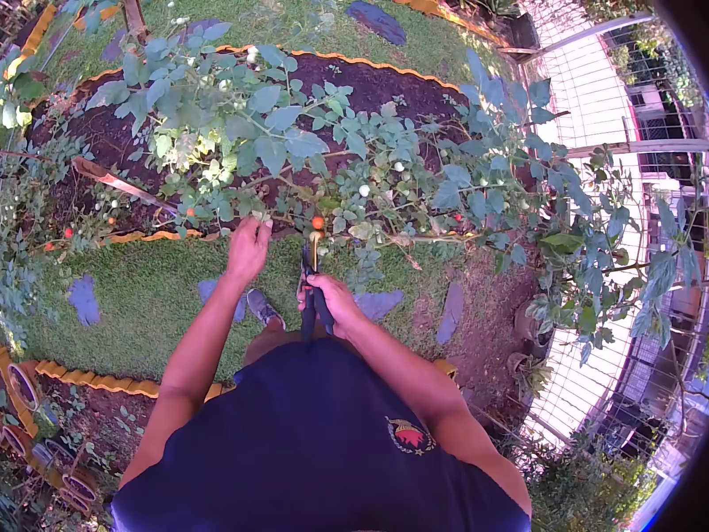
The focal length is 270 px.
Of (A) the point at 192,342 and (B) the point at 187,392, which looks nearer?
(B) the point at 187,392

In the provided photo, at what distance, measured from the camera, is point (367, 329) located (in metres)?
0.440

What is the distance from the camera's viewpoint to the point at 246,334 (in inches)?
53.22

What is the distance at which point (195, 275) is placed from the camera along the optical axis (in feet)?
3.983

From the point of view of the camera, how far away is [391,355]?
0.420 metres

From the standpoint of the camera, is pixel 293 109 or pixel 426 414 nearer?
pixel 293 109

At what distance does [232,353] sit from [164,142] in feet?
4.359

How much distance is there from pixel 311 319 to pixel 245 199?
0.325 m

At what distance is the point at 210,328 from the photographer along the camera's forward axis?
1.244ft

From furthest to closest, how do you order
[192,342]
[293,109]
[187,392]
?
[192,342] → [187,392] → [293,109]

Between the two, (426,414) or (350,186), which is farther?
(350,186)

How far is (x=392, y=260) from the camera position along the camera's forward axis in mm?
1583

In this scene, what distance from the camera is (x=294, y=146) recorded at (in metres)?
0.274

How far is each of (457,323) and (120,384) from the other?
2245 mm

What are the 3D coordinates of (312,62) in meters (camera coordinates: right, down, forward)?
(-0.186, -1.073, 1.130)

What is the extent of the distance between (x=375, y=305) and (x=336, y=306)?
1.127 meters

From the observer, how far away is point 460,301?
5.885 feet

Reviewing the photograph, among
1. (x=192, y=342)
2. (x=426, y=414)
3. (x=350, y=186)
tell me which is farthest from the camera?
(x=350, y=186)

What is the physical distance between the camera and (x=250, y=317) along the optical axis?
4.388ft

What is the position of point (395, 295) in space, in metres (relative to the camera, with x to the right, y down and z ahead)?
(0.249, 0.178, 1.622)

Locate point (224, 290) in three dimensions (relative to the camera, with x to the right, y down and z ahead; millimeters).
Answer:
(-216, 43, 417)

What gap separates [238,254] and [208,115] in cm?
24.4

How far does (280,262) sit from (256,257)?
94.9 cm
